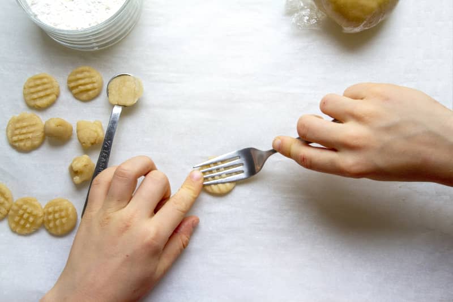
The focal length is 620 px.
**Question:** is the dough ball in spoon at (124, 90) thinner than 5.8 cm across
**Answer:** yes

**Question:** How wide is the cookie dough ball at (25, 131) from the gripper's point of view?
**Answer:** 2.9 cm

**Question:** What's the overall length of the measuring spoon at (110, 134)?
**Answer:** 11.4 cm

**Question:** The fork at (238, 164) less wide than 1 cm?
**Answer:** no

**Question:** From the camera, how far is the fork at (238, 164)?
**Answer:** 47.1 cm

